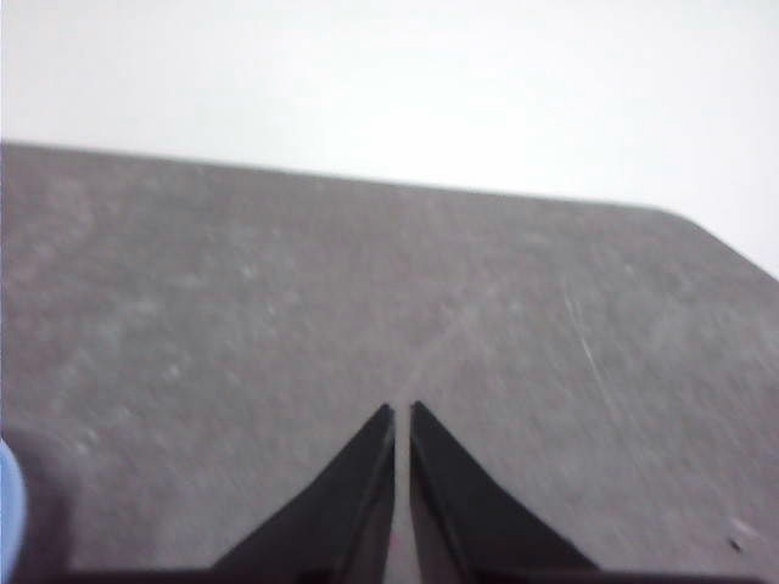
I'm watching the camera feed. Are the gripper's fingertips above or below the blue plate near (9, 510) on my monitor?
Above
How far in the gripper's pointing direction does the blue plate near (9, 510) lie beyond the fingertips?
6.6 centimeters
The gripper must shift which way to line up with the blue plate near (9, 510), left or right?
Left
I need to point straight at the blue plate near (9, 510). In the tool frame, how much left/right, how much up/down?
15.5 centimeters left; 8.7 centimeters down
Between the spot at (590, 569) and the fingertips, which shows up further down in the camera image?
The spot at (590, 569)
